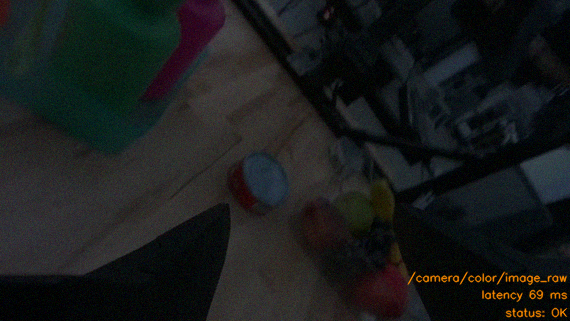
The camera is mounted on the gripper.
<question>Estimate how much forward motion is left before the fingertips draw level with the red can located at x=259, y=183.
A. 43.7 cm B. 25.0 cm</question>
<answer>B.</answer>
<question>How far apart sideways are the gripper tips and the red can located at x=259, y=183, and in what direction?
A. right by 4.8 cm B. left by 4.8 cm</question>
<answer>B.</answer>
